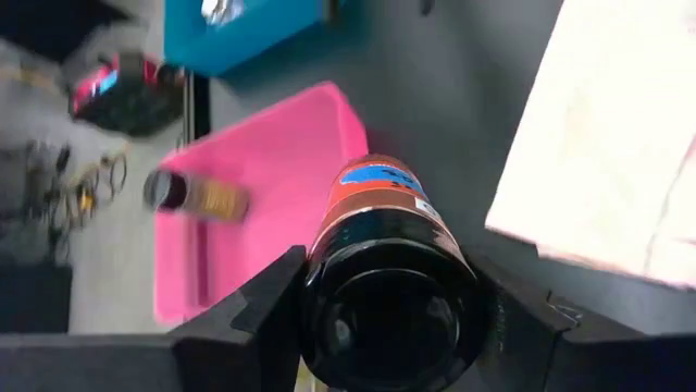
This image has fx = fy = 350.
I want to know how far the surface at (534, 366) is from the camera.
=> 61mm
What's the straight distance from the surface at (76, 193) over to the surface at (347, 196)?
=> 2894mm
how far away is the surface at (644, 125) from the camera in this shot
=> 245mm
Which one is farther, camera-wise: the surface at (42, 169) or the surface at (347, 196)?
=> the surface at (42, 169)
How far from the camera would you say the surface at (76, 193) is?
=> 2338mm
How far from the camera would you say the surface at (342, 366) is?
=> 78mm
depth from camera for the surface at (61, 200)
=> 2418mm
